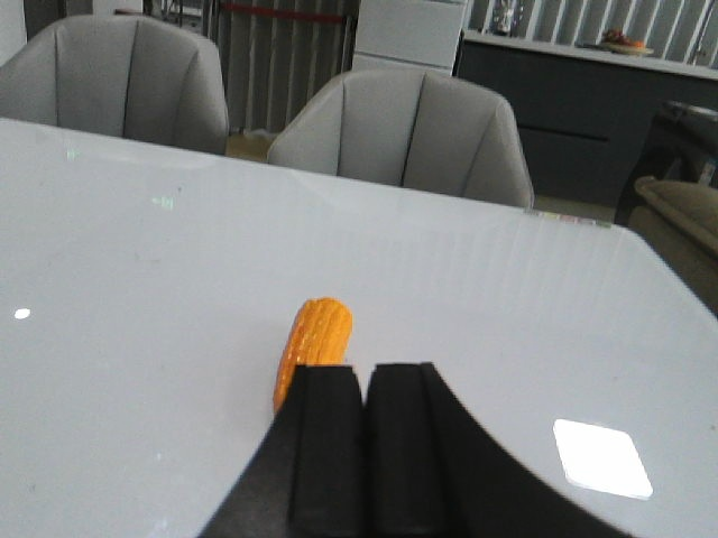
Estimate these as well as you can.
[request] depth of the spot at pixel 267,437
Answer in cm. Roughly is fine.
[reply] Looks like 9 cm.
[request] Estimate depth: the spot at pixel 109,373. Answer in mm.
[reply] About 392 mm.
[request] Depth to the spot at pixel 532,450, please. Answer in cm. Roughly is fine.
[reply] About 38 cm.
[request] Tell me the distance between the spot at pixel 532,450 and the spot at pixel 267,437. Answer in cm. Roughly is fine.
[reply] It comes to 34 cm.
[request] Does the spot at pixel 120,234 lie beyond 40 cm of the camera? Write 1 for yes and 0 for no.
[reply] 1
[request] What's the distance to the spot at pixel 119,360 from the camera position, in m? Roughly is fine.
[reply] Roughly 0.41 m from the viewpoint.
